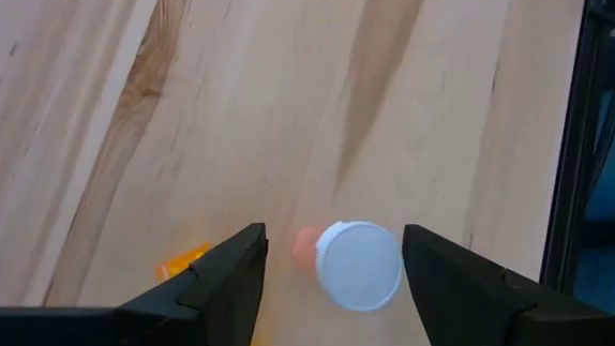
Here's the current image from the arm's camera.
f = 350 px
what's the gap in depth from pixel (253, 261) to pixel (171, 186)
6.6 centimetres.
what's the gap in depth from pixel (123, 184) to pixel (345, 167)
2.2 centimetres.
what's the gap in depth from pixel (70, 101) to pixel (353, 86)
2.9 centimetres.
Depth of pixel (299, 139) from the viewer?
16.6 centimetres.
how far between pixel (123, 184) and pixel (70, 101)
4.2 centimetres.
